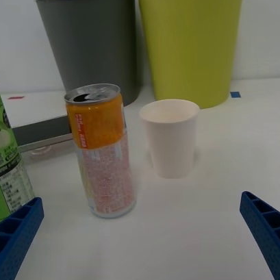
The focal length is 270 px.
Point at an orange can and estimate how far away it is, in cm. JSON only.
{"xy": [103, 150], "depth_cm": 24.6}
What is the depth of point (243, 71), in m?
0.656
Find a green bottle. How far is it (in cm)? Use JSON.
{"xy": [0, 151], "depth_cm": 23.5}
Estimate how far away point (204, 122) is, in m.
0.472
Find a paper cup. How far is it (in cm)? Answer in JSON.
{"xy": [170, 136], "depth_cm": 29.9}
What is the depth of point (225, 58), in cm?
49.4
